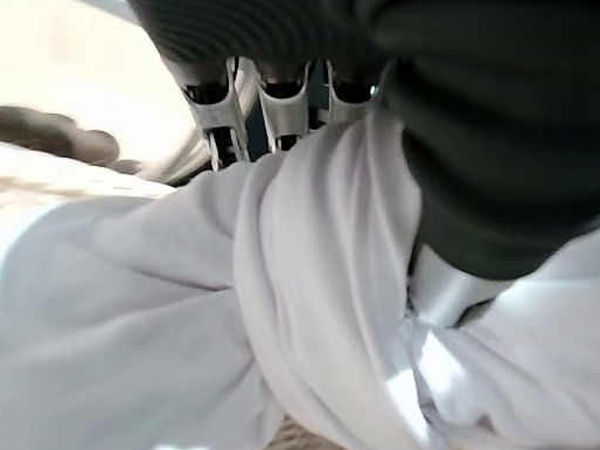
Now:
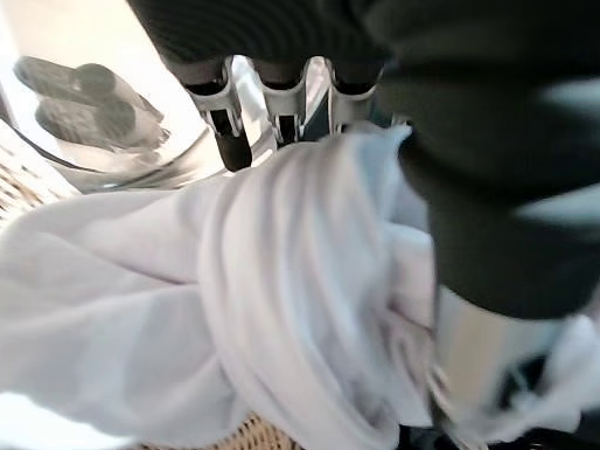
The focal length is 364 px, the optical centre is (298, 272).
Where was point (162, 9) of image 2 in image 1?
on the gripper
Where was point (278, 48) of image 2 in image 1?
on the gripper
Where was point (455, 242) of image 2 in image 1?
on the gripper
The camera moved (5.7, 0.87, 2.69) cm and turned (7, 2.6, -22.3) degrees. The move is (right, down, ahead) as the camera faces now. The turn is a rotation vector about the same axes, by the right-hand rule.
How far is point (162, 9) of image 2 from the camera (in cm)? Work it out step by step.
Same point in image 1: it moves with the camera, so can't triangulate
Estimated depth ≈ 6.8 cm
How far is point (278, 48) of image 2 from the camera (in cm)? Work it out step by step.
Same point in image 1: it moves with the camera, so can't triangulate
Estimated depth ≈ 7.2 cm
